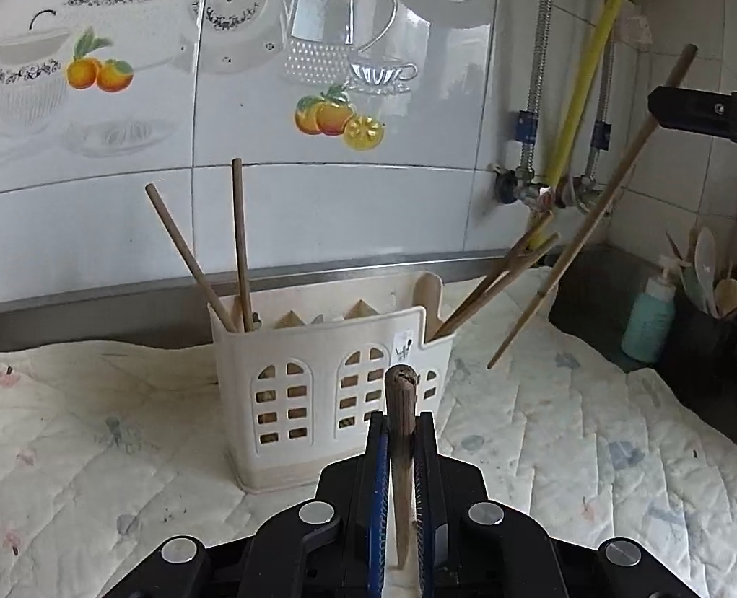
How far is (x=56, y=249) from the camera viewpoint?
349mm

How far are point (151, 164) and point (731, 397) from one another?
30.59 inches

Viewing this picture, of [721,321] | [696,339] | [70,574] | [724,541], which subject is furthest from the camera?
[696,339]

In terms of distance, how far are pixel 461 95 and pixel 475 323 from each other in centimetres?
29.1

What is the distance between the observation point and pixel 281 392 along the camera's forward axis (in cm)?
29.6

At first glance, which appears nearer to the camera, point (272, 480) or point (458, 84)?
point (272, 480)

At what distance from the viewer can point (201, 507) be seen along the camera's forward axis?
11.71 inches

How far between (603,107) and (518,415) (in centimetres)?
44.2

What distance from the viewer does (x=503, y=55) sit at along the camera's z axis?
1.559ft

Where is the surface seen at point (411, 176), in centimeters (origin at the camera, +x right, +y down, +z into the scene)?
(4.7, -14.0, 49.3)

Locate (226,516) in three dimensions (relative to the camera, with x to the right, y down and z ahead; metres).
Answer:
(-0.109, 0.161, 0.292)

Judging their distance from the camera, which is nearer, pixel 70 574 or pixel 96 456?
pixel 70 574

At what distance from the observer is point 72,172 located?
331mm

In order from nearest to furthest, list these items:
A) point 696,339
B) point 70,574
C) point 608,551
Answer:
point 608,551 → point 70,574 → point 696,339

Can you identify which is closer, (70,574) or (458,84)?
(70,574)

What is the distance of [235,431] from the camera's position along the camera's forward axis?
0.994 ft

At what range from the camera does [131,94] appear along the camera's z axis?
329 mm

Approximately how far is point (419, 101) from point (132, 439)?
1.483ft

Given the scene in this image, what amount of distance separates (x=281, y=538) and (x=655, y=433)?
47.5 cm

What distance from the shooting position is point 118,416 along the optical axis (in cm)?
37.5

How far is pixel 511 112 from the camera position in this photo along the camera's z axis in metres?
0.515

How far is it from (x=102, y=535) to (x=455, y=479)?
1.000 feet

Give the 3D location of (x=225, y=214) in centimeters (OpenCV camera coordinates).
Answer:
(-14.2, -8.3, 41.9)
